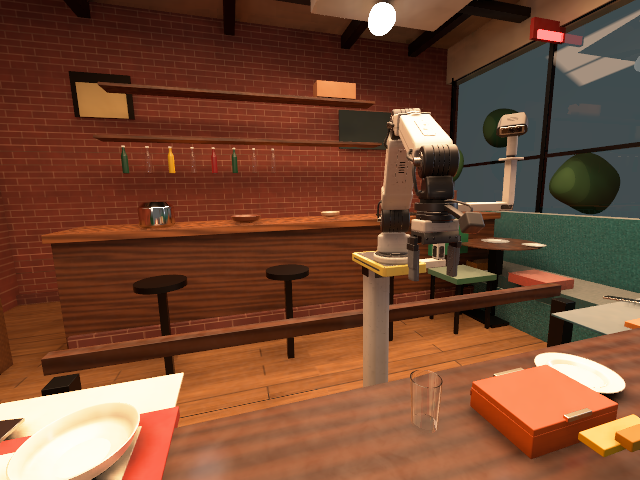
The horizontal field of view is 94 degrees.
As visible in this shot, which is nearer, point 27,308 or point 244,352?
point 244,352

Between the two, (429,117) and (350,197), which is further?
(350,197)

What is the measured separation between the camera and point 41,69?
3416 millimetres

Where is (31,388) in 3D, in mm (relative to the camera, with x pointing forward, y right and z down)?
(2019, -1934, 996)

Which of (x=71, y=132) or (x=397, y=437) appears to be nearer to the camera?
(x=397, y=437)

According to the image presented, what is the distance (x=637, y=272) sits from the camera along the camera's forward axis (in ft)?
7.589

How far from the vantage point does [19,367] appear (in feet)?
7.465

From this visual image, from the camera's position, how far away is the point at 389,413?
63.4cm

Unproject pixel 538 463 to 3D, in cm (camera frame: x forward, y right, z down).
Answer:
(51.2, 37.1, 38.0)

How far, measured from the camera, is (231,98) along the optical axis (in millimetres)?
3460

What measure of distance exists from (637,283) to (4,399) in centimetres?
451.8

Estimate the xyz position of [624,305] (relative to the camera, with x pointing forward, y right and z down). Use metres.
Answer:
(1.220, 1.234, 0.265)

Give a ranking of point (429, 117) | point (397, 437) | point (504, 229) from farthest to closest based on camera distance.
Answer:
1. point (504, 229)
2. point (429, 117)
3. point (397, 437)

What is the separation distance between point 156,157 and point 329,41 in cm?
286.8

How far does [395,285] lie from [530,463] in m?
2.475

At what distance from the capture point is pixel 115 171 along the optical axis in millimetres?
3757

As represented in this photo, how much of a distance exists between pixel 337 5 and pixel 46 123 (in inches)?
138.51

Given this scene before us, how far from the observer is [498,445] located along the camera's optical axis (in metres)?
0.549

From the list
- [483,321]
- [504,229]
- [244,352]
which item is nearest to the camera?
[244,352]

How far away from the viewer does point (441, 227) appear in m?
0.500

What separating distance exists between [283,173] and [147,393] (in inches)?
151.51

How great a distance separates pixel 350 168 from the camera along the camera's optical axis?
4.621 m

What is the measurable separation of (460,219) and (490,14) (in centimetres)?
429.2
